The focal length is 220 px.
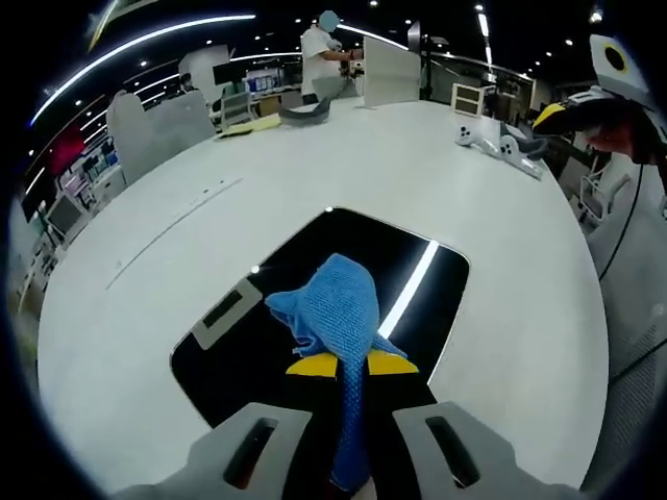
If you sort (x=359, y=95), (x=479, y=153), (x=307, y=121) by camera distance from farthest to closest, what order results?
(x=359, y=95)
(x=307, y=121)
(x=479, y=153)

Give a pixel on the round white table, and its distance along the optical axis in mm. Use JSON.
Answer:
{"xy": [313, 166], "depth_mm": 340}

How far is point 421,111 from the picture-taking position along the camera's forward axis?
80.5 centimetres

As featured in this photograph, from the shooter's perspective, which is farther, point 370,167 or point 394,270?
point 370,167

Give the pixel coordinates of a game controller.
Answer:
[491,141]

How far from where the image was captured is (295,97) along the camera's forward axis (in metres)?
3.573

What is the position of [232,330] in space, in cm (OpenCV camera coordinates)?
(-8.3, 5.6, 14.0)

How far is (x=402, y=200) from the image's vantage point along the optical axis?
256mm

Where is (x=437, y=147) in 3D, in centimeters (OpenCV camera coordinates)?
(20.0, -23.6, 41.3)

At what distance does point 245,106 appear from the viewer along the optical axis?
7.322 ft

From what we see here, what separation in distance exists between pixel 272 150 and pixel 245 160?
0.066 metres

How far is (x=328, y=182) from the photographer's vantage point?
0.294m

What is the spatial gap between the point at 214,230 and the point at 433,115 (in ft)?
3.094

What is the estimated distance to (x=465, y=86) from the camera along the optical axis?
82.0 centimetres

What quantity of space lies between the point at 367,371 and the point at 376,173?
287 mm

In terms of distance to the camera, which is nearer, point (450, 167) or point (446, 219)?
point (446, 219)

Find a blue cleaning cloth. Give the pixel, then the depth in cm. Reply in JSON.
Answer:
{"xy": [336, 303], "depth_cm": 11.7}

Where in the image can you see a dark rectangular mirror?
(416, 273)

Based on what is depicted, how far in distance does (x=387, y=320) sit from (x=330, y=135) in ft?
1.554

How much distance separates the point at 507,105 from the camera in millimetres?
3001

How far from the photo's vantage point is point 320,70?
1.045 m
